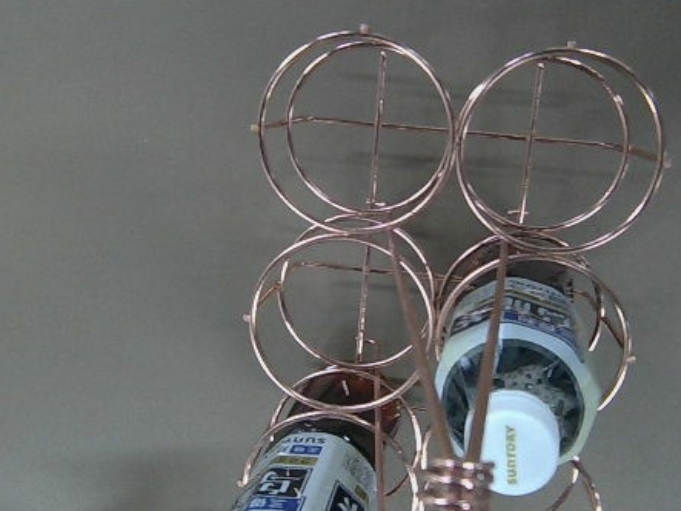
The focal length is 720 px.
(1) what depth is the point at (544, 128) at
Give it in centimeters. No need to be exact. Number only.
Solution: 44
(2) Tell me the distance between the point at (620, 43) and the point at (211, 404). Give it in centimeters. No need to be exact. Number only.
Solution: 35
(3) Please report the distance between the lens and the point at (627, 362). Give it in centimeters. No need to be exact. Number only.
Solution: 45
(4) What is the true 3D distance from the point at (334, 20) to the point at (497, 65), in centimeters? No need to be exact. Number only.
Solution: 10
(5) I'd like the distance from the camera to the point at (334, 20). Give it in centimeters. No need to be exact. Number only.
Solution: 45
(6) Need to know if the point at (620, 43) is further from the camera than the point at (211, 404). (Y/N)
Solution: N
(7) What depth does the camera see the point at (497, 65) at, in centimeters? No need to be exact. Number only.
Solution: 44
